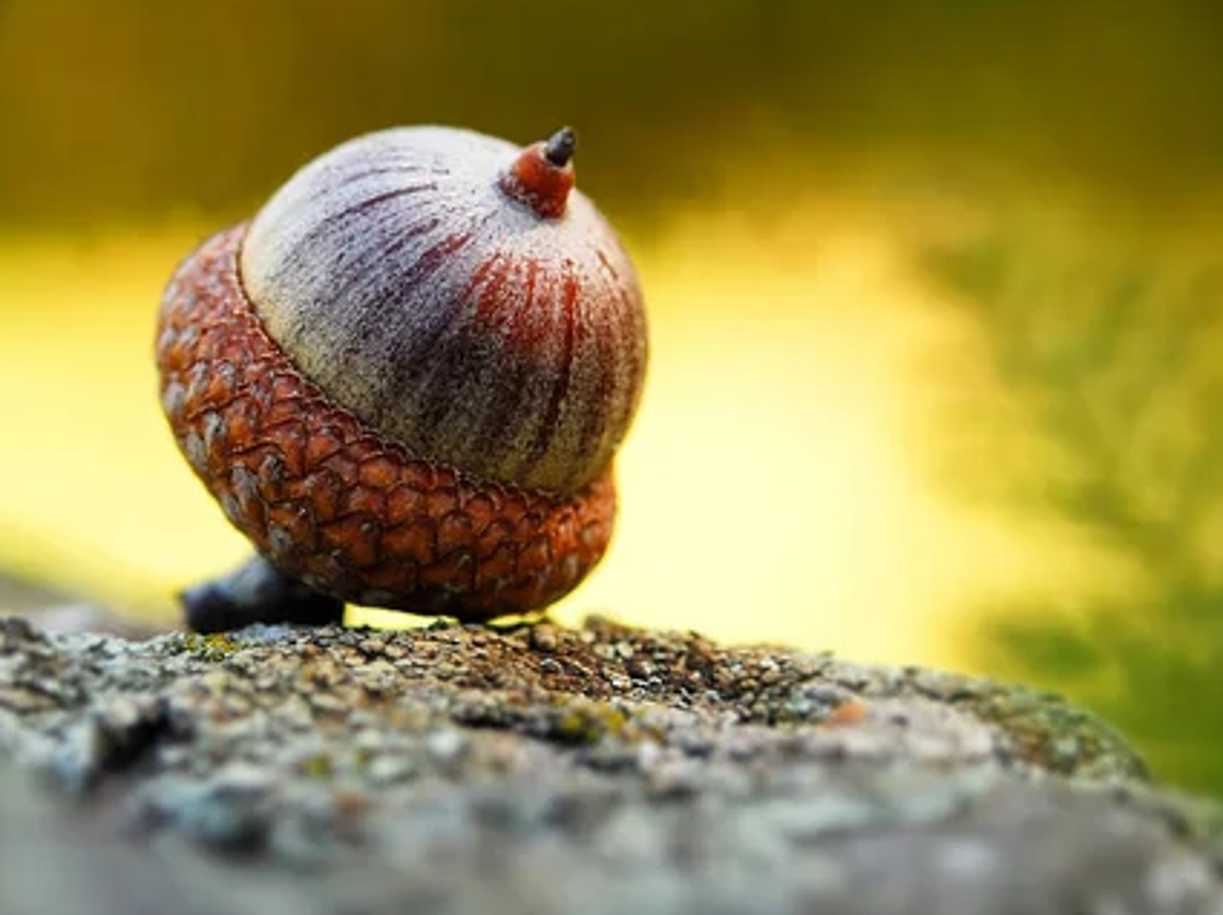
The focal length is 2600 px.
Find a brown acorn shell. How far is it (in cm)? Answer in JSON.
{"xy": [355, 473], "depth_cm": 9.6}
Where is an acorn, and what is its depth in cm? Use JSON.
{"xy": [410, 381], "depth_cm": 9.6}
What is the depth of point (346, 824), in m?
0.073
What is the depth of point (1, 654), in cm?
8.2
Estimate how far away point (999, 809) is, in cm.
7.5
